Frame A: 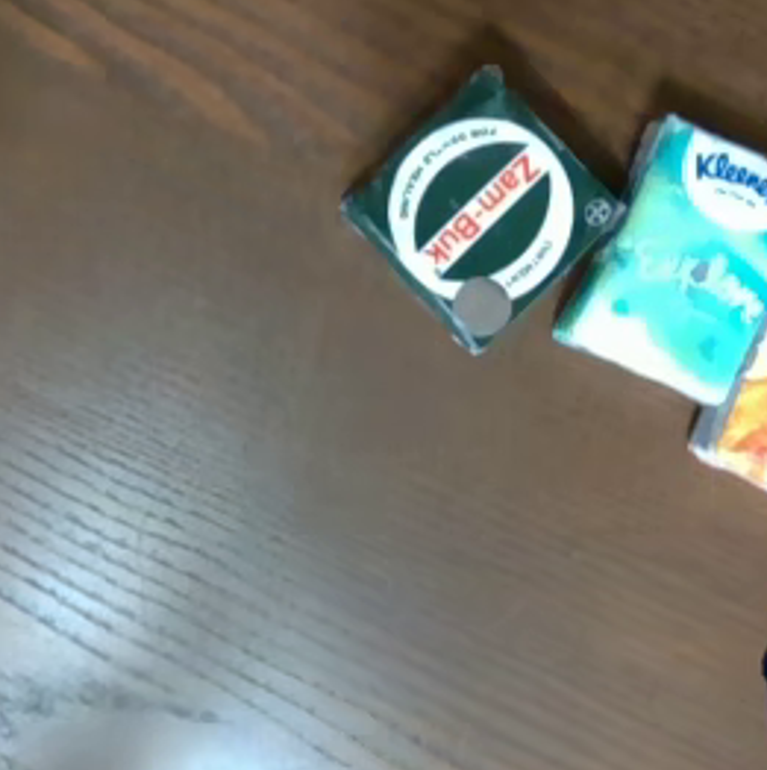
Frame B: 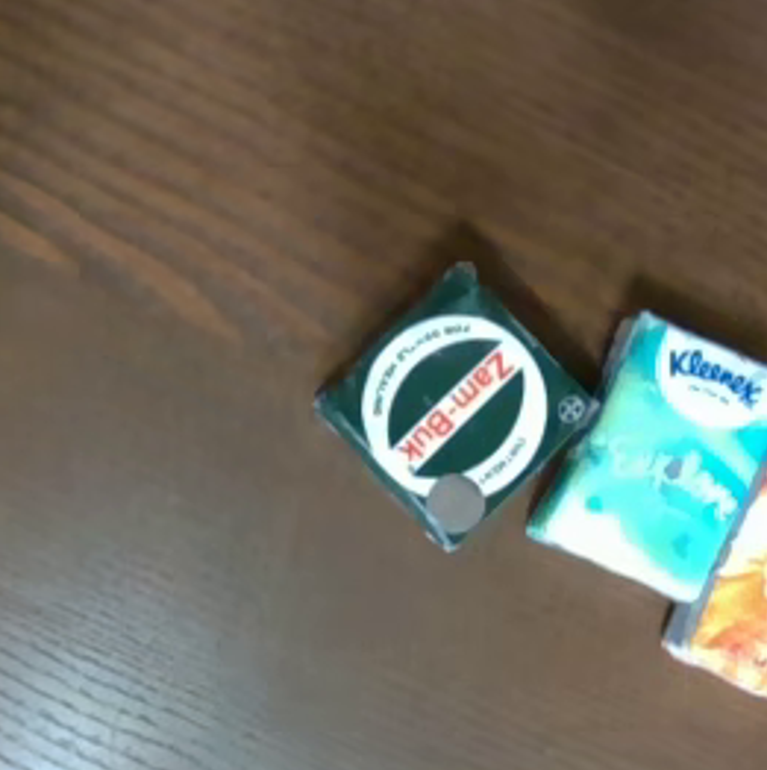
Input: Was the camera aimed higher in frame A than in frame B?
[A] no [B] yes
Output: A
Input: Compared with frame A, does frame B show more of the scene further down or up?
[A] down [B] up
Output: B
